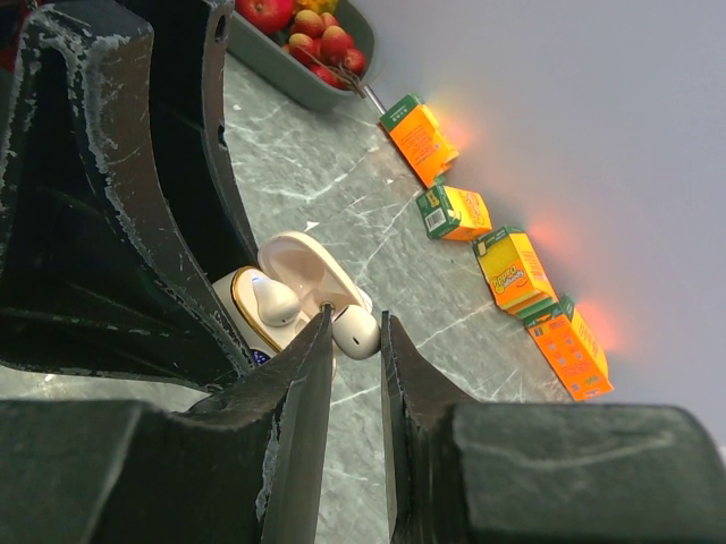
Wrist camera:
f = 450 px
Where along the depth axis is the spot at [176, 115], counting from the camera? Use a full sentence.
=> The spot at [176, 115] sits 5.0 in from the camera.
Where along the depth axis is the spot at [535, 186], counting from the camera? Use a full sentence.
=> The spot at [535, 186] sits 28.9 in from the camera.
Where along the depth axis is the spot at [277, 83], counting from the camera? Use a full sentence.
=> The spot at [277, 83] sits 24.1 in from the camera.
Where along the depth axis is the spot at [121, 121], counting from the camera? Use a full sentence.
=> The spot at [121, 121] sits 3.4 in from the camera.
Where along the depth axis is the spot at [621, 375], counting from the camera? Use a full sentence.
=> The spot at [621, 375] sits 30.4 in from the camera.
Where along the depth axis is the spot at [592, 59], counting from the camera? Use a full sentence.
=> The spot at [592, 59] sits 24.2 in from the camera.
